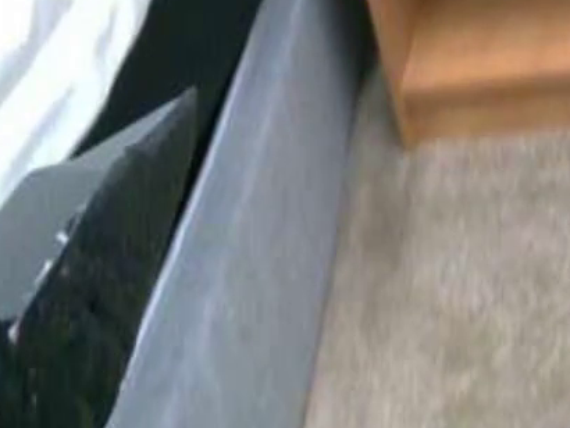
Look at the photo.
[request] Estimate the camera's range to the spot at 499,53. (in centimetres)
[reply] 69.7 cm
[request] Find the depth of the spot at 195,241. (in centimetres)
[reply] 51.7 cm
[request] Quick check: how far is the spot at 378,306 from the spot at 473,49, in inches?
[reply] 9.4 in
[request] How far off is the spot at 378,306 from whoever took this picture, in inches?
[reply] 25.9 in
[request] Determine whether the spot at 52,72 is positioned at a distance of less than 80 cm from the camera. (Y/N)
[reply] Y
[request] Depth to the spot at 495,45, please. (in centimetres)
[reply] 70.9 cm
